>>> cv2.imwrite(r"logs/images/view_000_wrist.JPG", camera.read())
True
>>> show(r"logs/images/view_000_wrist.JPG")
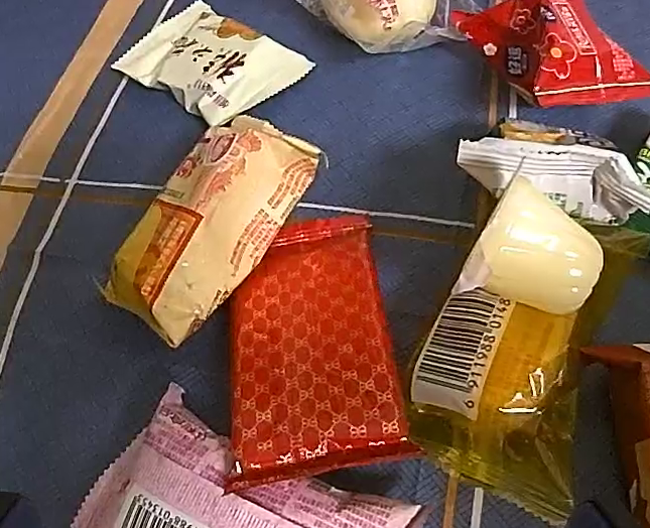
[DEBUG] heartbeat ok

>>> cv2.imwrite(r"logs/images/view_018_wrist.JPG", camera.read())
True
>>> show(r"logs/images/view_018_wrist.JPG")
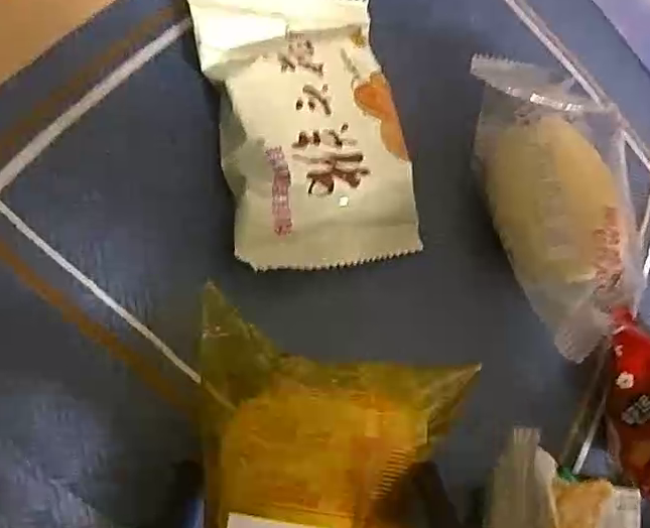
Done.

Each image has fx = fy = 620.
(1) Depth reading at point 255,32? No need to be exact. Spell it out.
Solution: Seventeen centimetres.
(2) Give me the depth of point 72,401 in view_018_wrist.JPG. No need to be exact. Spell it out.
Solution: Thirteen centimetres.
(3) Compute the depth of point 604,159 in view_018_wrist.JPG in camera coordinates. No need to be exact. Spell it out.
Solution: Eighteen centimetres.
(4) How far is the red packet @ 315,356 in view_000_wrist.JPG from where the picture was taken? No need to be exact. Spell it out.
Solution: Twenty-one centimetres.
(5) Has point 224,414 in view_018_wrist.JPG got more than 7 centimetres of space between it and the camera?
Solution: Yep.
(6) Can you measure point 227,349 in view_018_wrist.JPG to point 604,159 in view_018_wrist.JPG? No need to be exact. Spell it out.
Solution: Thirteen centimetres.
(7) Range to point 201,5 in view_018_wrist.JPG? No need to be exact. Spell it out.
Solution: Sixteen centimetres.
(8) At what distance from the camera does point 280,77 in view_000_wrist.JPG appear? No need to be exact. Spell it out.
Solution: Twenty-nine centimetres.
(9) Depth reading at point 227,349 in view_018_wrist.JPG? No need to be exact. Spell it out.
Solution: Twelve centimetres.
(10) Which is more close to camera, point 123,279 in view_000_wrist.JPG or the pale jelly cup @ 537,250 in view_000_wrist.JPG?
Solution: The pale jelly cup @ 537,250 in view_000_wrist.JPG.
